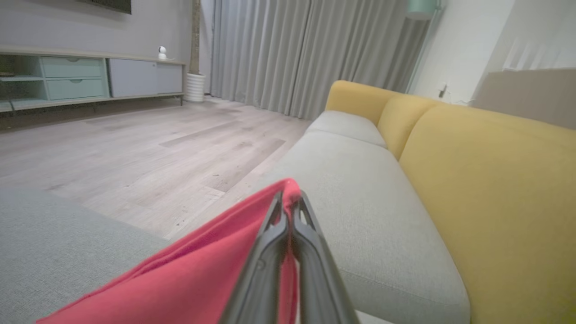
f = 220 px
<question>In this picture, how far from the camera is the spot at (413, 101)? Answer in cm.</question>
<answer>About 147.5 cm.</answer>
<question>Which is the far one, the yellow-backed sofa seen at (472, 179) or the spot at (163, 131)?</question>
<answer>The spot at (163, 131).</answer>
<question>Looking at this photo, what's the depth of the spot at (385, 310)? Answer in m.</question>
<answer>About 0.411 m.</answer>
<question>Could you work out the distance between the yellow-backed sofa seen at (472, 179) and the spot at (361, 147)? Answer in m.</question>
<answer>About 0.604 m.</answer>
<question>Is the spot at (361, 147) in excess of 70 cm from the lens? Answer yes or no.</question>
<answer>Yes.</answer>
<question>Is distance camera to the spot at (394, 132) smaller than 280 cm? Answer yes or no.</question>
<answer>Yes.</answer>
